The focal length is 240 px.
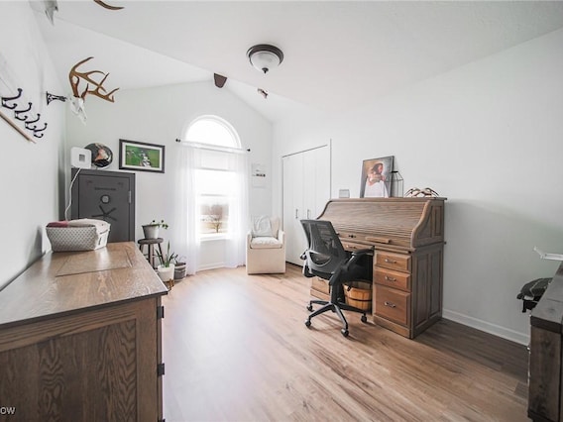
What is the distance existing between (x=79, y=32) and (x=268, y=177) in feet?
11.3

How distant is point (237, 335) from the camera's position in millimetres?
2152

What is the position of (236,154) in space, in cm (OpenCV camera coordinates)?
(-86, -109, 454)

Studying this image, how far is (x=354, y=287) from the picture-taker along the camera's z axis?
277 centimetres

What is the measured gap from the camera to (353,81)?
107 inches

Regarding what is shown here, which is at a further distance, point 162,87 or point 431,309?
point 162,87

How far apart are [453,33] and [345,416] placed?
2.83m

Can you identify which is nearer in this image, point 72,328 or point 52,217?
point 72,328

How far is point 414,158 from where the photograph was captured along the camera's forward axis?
2773 mm

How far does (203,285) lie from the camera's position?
3.47 metres

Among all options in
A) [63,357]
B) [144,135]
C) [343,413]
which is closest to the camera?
[63,357]

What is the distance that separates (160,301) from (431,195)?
2677mm

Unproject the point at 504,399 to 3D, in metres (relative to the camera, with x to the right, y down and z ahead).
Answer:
(1.35, 1.15, 1.47)

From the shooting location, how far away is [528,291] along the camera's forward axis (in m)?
1.59

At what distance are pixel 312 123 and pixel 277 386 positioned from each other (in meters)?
3.77

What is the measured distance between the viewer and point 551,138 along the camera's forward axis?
1959 millimetres

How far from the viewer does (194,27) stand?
1855 millimetres

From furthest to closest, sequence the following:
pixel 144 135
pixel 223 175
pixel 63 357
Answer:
pixel 223 175 → pixel 144 135 → pixel 63 357

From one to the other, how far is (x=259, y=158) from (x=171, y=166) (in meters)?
1.70

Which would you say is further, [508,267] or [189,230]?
[189,230]

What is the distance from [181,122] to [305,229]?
9.80 ft

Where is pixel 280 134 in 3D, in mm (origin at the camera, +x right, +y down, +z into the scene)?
(-35, -1569, 4875)

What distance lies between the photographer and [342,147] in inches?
143
